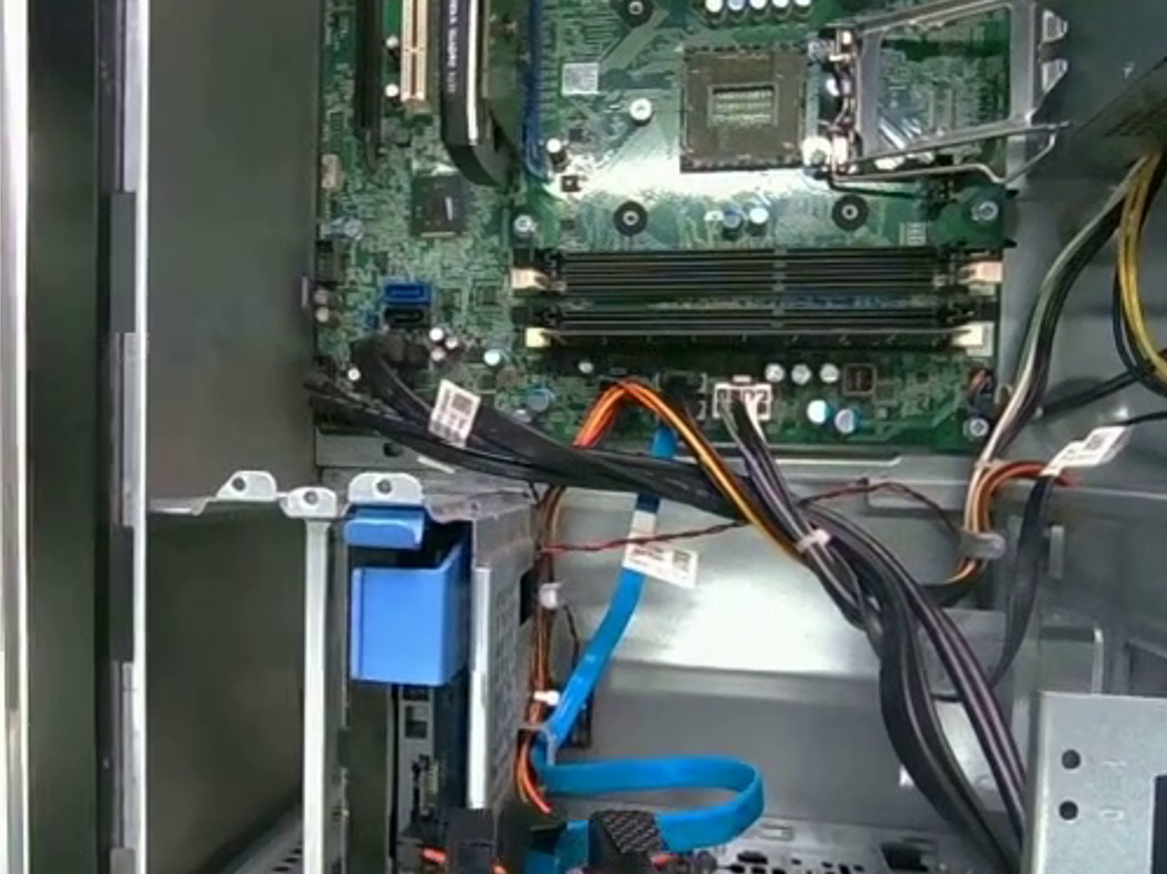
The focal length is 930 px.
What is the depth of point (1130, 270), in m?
0.28
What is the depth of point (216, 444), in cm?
27.7
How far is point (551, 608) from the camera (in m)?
0.29
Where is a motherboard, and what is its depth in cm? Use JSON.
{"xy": [594, 179], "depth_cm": 34.0}
